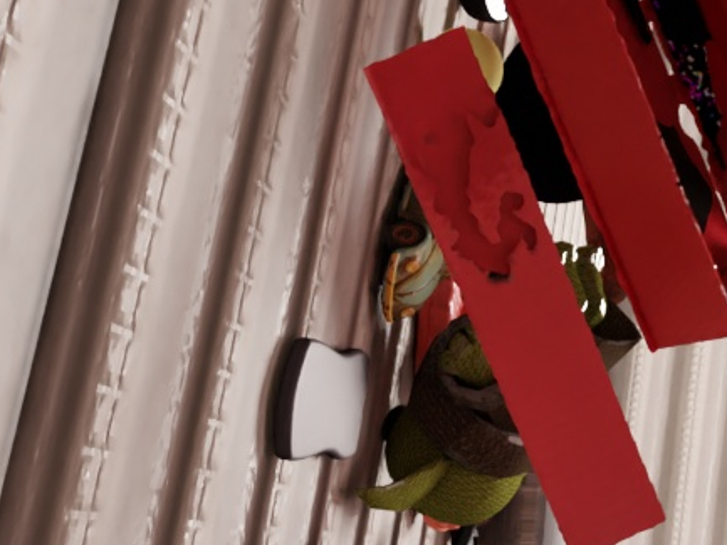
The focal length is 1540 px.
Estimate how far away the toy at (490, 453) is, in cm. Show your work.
Opposite edges: (599, 248), (390, 513)
True span ~ 16.6 cm
Span in pixels = sqrt((599 - 390)**2 + (513 - 248)**2) = 337 px
Depth = focal length * true span / span in pixels = 1540 * 16.6 / 337 = 75.9 cm
